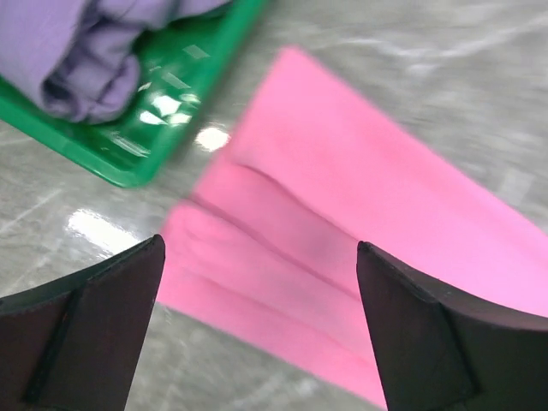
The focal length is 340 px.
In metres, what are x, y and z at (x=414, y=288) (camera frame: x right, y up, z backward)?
(0.039, -0.022, -0.091)

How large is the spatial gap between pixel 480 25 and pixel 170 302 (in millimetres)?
351

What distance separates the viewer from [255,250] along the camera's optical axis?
0.909ft

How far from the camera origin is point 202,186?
0.264 m

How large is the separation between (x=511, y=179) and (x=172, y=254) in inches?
12.27

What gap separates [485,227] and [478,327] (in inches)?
11.68

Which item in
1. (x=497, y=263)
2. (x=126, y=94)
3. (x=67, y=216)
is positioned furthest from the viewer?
(x=497, y=263)

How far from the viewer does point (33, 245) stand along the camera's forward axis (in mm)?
250

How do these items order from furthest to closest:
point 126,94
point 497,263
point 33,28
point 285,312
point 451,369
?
point 497,263
point 285,312
point 126,94
point 33,28
point 451,369

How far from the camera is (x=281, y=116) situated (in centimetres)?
26.0

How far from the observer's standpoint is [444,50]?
0.282 m

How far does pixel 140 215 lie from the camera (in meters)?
0.260

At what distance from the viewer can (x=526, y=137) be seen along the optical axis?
30.5 cm

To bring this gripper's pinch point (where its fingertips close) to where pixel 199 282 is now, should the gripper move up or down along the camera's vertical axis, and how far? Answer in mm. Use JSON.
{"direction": "down", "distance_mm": 44}

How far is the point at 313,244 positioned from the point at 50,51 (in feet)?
0.727

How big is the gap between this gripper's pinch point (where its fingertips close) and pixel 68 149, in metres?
0.128

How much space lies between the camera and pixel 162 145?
0.197m

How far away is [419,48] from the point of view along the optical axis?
0.279m

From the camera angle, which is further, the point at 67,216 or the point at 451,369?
the point at 67,216

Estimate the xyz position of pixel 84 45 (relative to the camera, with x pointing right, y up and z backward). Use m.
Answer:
(-0.116, 0.100, -0.204)

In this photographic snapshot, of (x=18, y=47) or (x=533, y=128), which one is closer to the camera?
(x=18, y=47)

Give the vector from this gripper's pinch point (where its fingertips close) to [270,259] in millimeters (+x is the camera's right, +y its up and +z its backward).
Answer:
(4, -25, -131)

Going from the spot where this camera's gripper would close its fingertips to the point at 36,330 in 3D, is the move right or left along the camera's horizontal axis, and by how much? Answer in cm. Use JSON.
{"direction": "left", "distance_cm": 4.4}

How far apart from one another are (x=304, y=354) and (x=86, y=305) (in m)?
0.244

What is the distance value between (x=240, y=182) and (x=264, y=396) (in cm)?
19.1

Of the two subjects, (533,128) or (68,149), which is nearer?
(68,149)

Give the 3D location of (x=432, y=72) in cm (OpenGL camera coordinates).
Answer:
(13.6, 11.5, -28.3)
